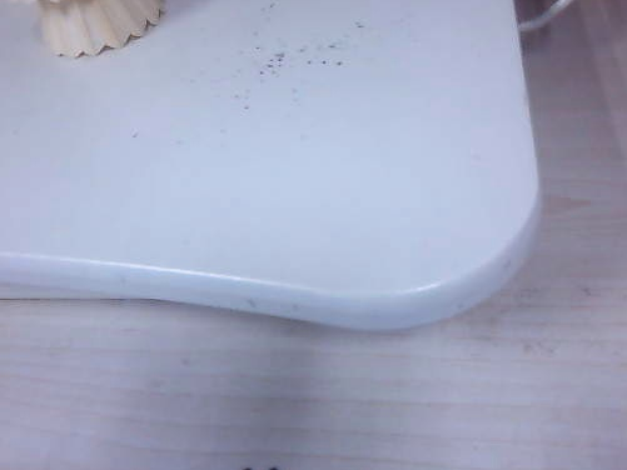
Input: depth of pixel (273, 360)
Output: 21.5 centimetres
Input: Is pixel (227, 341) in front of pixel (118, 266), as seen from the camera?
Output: no
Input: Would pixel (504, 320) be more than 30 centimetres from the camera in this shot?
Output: no
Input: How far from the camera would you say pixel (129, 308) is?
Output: 24.7 centimetres
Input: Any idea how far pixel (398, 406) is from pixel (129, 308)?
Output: 12.4 centimetres
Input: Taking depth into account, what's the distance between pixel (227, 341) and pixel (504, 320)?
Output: 10.7 centimetres
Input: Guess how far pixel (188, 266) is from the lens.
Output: 17.7 centimetres
